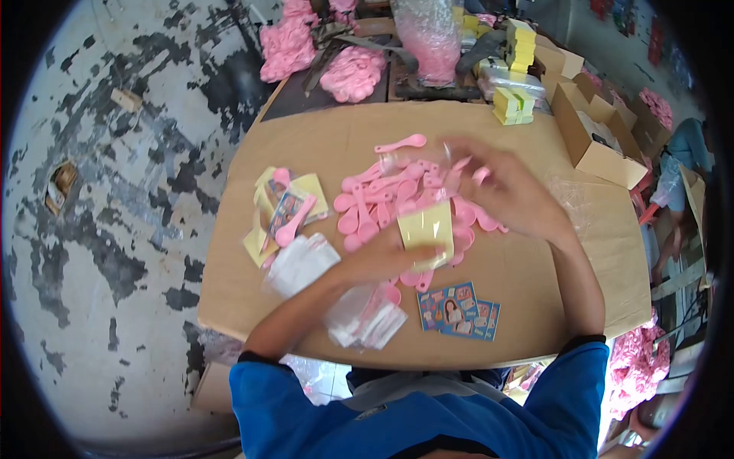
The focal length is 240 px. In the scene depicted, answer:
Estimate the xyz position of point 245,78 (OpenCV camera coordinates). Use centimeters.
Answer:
(-67.8, -85.5, 104.5)

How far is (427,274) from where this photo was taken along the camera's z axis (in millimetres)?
362

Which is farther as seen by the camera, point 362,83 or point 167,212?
point 167,212

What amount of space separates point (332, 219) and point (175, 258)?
81.9 cm

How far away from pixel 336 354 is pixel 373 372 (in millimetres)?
297

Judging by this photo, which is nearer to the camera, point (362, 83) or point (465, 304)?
point (465, 304)

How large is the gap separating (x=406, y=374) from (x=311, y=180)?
521mm

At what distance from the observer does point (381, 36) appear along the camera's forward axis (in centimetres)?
83.9

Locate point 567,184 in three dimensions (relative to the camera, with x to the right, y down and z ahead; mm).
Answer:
(449, -89, 359)

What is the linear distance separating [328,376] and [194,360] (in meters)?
0.679

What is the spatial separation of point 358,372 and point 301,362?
0.598 meters

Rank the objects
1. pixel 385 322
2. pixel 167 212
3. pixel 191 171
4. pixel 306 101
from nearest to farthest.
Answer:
pixel 385 322
pixel 306 101
pixel 167 212
pixel 191 171

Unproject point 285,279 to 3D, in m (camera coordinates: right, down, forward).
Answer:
(-0.134, 0.093, 0.387)

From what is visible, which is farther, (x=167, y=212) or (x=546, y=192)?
(x=167, y=212)

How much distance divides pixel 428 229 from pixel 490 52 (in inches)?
24.07

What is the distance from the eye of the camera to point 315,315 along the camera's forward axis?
0.296m

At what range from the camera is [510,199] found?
0.584 ft

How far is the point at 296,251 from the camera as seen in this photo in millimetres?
402

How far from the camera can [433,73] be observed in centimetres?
56.5

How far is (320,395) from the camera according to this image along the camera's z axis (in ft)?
3.084

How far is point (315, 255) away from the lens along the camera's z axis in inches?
15.44

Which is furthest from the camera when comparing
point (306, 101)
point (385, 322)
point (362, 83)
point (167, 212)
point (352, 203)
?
point (167, 212)

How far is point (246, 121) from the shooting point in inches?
44.57
